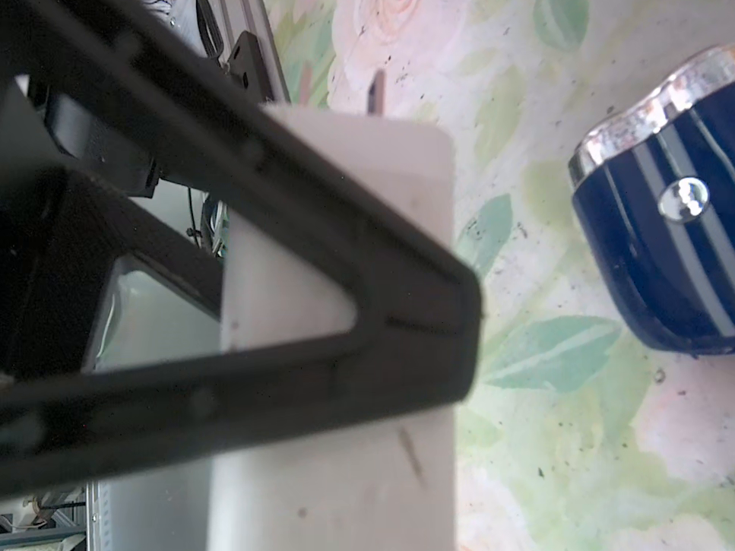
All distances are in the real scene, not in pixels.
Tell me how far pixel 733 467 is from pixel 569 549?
56mm

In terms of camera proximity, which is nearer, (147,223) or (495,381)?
(147,223)

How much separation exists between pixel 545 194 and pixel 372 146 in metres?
0.149

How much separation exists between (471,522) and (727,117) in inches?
5.96

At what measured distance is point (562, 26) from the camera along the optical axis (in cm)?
21.2

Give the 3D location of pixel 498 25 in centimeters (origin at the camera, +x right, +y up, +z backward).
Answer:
(5.4, 9.8, -23.5)

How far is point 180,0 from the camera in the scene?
1.889 feet

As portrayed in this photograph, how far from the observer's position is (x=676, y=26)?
18.0 centimetres

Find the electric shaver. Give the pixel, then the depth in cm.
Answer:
(727, 203), 13.2 cm

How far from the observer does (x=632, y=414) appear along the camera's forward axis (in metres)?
0.169

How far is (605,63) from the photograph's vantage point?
0.196 metres

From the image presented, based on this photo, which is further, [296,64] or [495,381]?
[296,64]

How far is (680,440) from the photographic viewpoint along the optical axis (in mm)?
158

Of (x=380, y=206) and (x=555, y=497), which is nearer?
(x=380, y=206)

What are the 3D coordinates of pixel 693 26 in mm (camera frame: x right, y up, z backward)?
(99, 70, -176)

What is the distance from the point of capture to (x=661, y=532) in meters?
0.157

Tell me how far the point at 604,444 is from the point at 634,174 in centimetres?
8.1

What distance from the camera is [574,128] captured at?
0.656 feet
